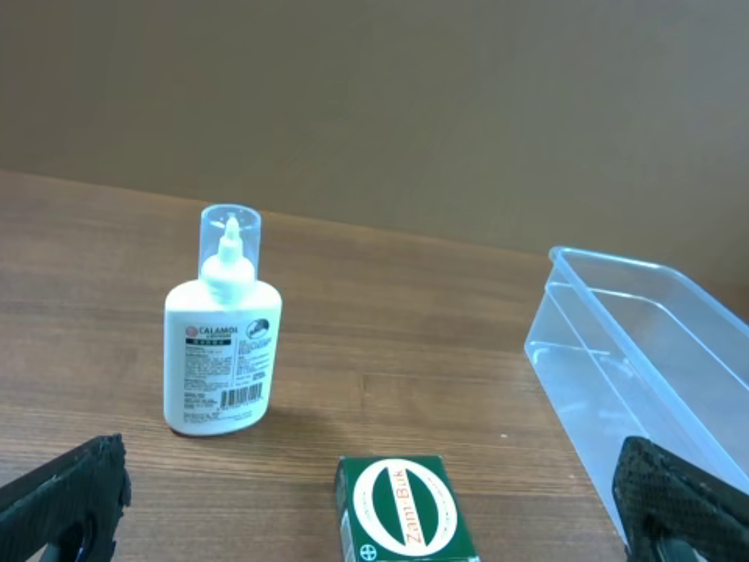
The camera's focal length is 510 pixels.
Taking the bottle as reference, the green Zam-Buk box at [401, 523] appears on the right side in the photo.
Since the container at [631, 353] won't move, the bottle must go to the right in the image to meet it.
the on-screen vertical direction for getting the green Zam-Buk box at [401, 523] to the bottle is up
